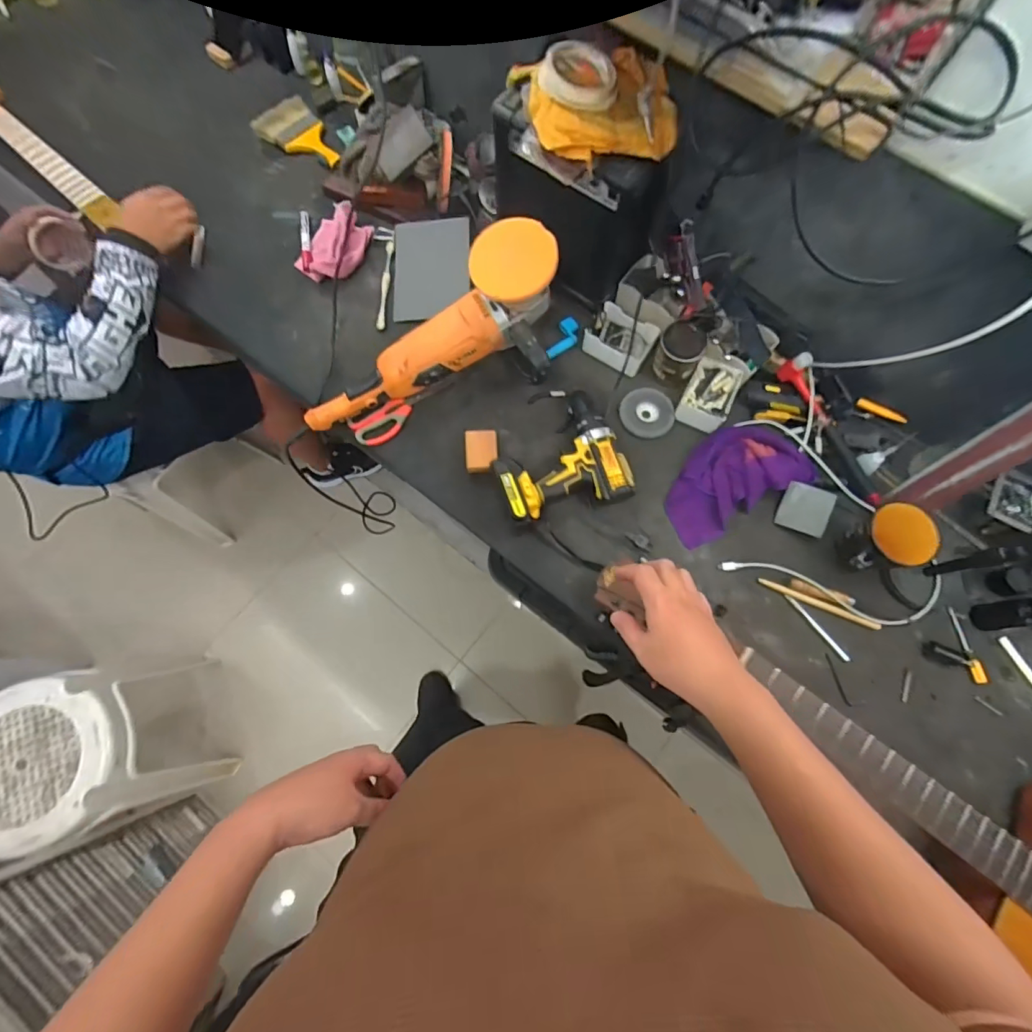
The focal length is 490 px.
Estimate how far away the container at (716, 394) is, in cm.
80.9
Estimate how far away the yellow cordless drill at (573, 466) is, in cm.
77.3
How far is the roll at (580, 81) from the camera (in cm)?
61.9
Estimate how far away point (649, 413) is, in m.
0.823
